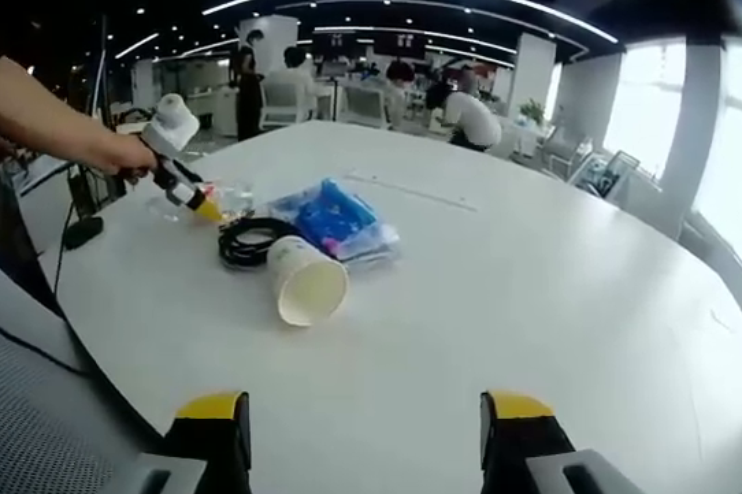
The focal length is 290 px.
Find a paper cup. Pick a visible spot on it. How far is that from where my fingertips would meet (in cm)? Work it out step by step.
Where the fingertips would meet: at (386, 389), depth ≈ 12.8 cm
Paper cup: at (307, 282), depth ≈ 25.9 cm
Forward = object depth - fingertip depth = 25.9 - 12.8 = 13.1 cm
Right of the fingertips ≈ -6.2 cm
Down from the fingertips ≈ -4.5 cm
Total distance = √(forward² + right² + down²) = √(13.1² + (-6.2)² + (-4.5)²) = 15.2 cm
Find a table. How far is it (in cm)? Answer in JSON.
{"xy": [566, 345], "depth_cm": 27.8}
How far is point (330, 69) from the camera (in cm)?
293.9
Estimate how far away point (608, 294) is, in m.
0.360
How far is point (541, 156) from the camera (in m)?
2.215
